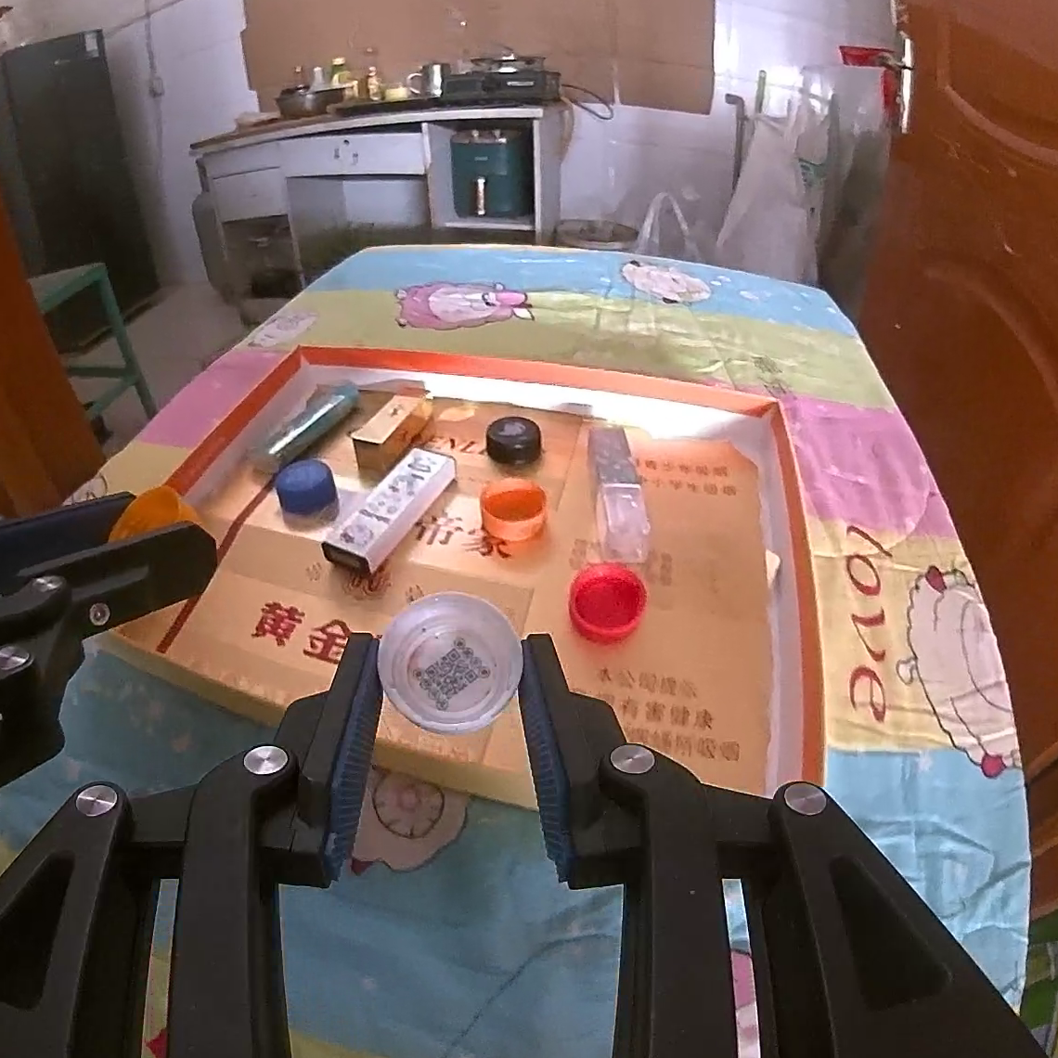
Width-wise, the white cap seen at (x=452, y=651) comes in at 0.03 metres.
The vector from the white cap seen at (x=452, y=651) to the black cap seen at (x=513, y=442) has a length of 0.19 metres.
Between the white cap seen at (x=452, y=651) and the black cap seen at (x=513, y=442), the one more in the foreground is the white cap.
